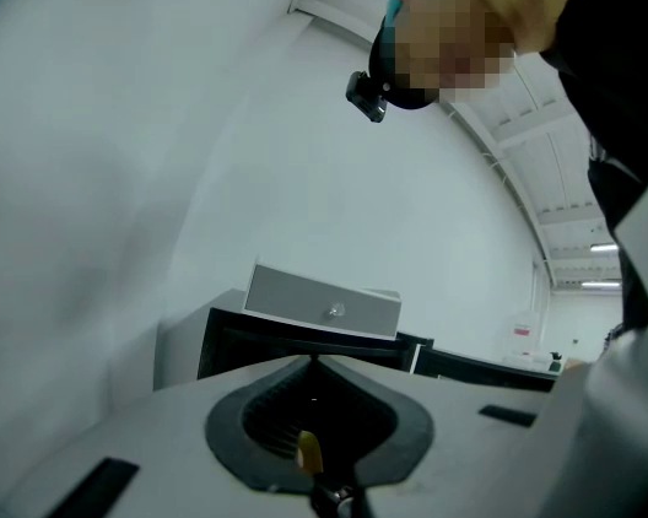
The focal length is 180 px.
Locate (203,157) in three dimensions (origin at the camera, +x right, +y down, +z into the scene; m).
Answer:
(-0.367, -0.317, 0.463)

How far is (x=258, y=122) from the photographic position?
0.568 m

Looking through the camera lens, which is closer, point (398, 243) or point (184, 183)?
point (184, 183)

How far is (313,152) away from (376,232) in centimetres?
40.0

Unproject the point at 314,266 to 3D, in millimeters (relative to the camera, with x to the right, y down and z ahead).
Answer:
(-31, 27, 623)

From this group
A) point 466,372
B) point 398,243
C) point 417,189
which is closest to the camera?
point 466,372

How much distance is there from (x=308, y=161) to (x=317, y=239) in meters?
0.300

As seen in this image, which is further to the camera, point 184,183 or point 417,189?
point 417,189

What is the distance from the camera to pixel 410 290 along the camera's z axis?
0.808 metres

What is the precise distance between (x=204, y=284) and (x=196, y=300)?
5.3cm

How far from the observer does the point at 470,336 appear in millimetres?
1061

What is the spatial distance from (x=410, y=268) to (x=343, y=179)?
0.491m

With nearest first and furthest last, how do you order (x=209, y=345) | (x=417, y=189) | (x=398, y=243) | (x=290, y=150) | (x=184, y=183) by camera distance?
(x=209, y=345) < (x=184, y=183) < (x=290, y=150) < (x=398, y=243) < (x=417, y=189)

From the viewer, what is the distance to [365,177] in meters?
0.747

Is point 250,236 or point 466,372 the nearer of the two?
point 466,372

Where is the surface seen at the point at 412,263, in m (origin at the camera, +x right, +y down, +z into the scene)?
(0.414, 0.019, 0.825)

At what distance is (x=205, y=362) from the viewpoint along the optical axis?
0.609 ft

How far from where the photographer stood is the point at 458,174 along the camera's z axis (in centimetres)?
112.5

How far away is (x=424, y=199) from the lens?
2.968 ft

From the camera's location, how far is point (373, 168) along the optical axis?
2.533ft

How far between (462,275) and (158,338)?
1.482 meters

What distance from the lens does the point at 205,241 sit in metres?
0.483

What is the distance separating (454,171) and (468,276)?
72.9cm
